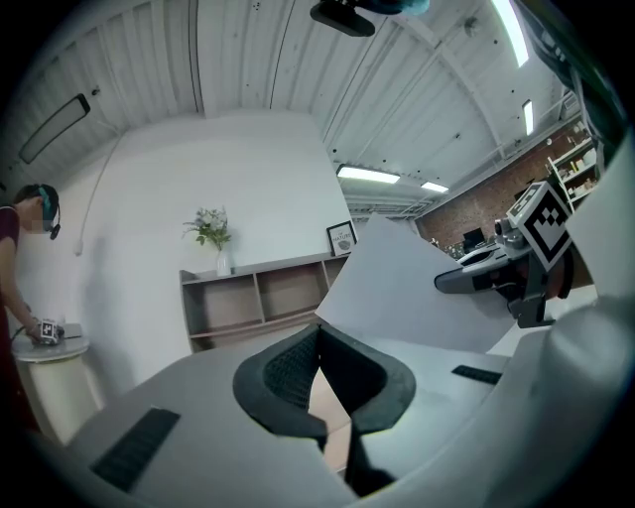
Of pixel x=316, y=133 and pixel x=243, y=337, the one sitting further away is pixel x=316, y=133.
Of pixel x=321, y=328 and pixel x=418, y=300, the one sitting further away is pixel x=418, y=300.
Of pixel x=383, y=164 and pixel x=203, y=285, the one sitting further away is pixel x=383, y=164.
